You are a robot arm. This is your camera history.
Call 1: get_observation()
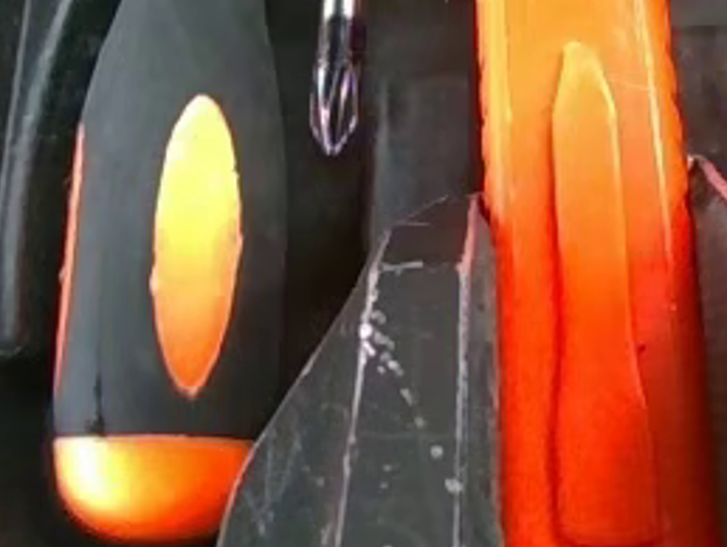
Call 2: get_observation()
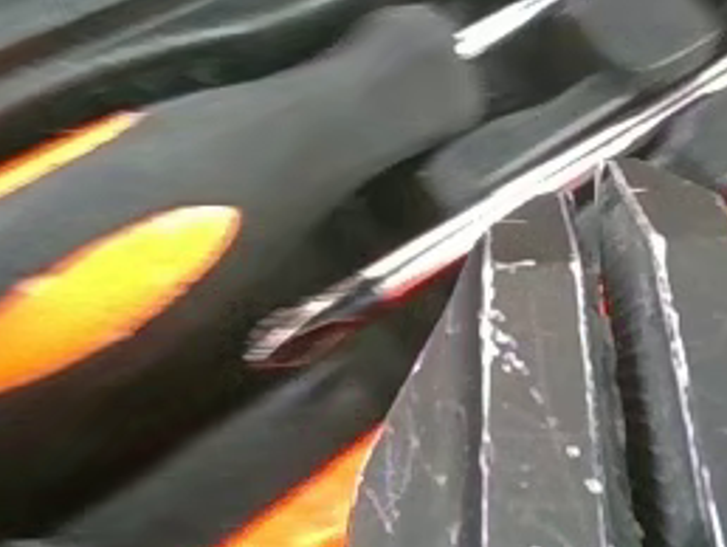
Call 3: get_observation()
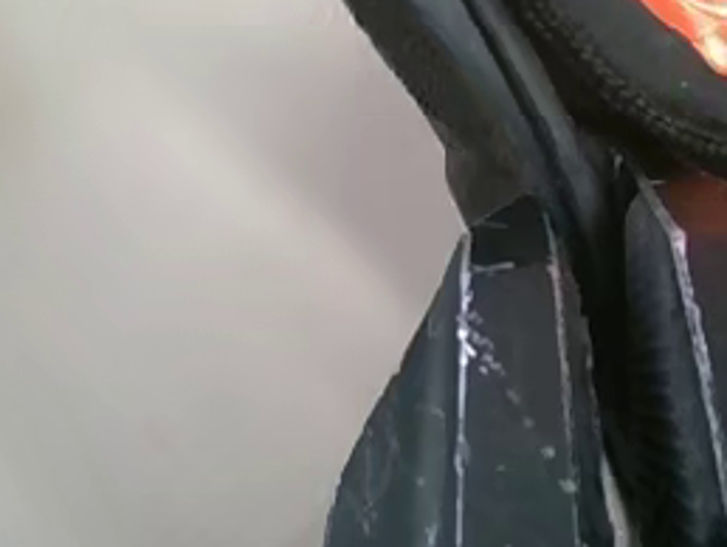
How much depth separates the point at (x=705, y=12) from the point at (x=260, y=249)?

~9.7 centimetres.

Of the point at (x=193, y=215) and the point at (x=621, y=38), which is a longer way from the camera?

The point at (x=193, y=215).

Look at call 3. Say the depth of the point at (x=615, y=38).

~9.4 centimetres.

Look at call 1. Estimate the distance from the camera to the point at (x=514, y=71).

~9.6 centimetres.

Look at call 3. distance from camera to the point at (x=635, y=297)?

~8.2 centimetres.

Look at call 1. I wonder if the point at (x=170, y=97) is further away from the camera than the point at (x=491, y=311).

Yes.

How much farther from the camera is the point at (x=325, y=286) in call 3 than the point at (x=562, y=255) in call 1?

9.7 centimetres.

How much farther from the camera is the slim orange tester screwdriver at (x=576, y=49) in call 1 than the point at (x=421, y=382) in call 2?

2.5 centimetres.

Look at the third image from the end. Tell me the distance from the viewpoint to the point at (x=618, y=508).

~8.4 centimetres.

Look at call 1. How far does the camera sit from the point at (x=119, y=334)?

~11.3 centimetres.

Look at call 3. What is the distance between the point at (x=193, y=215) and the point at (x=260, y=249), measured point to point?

~1.6 centimetres.

